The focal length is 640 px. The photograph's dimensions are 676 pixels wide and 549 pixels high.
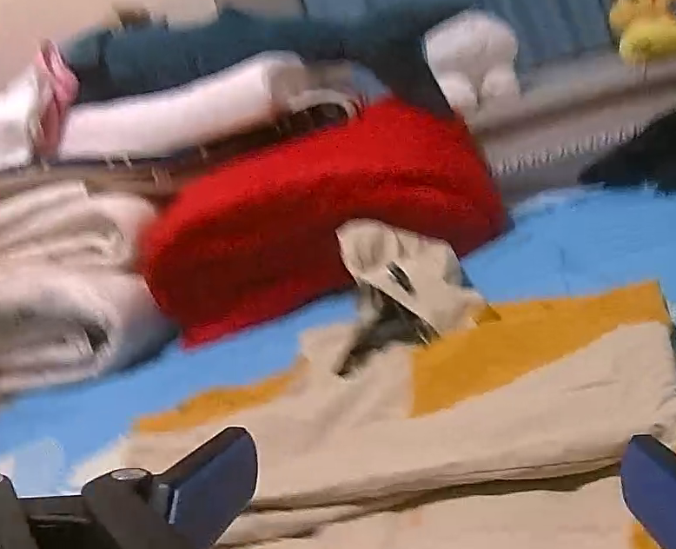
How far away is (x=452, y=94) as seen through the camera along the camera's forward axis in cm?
144.5

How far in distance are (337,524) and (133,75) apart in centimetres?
102.4

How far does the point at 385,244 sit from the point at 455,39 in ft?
2.62

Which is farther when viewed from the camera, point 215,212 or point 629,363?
point 215,212

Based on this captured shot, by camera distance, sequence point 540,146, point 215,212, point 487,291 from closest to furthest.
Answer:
point 487,291 → point 215,212 → point 540,146

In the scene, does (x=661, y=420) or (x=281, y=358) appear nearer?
(x=661, y=420)

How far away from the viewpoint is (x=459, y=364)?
0.63 meters

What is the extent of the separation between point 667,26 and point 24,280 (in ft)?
4.75

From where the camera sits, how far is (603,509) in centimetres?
38.4

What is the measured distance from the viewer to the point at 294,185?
965 mm

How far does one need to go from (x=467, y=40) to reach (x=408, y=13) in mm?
445

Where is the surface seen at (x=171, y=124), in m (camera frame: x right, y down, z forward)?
(-0.301, -0.264, 1.129)

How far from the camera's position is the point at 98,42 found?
1.25 metres

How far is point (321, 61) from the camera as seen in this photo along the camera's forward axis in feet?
3.80

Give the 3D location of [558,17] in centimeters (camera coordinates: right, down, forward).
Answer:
(68.7, -83.7, 192.4)

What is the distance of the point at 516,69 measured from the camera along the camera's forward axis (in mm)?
1994

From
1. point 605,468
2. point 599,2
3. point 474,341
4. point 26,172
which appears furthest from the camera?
point 599,2

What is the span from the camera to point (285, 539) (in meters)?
0.51

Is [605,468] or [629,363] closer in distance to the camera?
[605,468]

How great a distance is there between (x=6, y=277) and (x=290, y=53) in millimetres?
704

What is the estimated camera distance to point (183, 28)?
1.25 m

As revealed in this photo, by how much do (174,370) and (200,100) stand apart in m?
0.46

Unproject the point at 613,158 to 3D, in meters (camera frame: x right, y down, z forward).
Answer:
(0.479, -0.208, 1.072)
